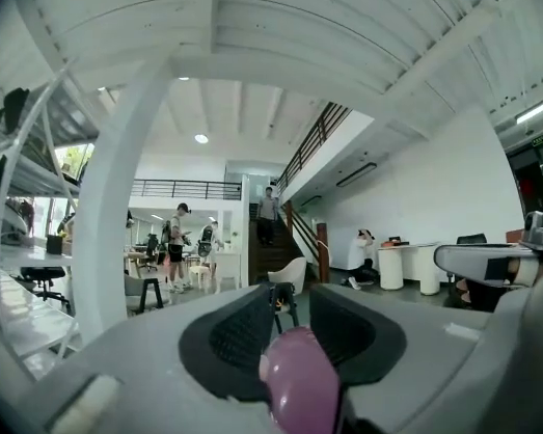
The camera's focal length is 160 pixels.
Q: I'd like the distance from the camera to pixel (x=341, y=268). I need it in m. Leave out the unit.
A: 3.97
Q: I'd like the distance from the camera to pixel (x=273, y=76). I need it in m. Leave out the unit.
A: 1.10
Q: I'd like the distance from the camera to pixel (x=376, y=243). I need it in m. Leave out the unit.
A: 2.86
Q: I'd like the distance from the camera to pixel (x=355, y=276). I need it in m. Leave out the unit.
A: 2.53
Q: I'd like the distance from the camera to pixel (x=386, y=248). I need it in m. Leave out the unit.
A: 2.22
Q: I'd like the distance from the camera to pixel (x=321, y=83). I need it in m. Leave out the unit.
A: 1.16
